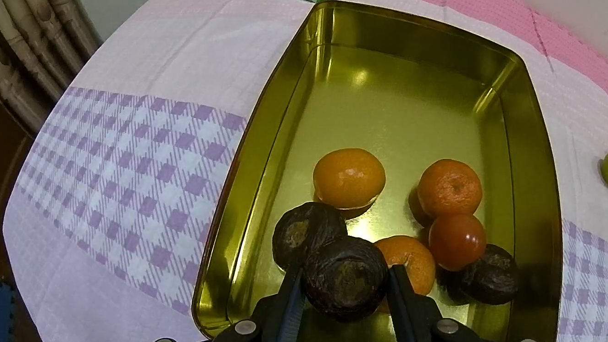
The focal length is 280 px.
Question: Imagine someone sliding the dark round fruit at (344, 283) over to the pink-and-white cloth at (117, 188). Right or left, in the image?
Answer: left

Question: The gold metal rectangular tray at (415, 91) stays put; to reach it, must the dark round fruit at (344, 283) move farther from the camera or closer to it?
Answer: farther

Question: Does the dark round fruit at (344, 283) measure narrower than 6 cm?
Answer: Yes

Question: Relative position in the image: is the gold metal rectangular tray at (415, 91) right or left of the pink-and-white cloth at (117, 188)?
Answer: right

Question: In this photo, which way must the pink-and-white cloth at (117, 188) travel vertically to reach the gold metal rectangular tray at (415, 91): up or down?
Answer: up

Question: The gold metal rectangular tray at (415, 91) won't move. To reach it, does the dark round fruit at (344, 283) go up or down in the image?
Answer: up

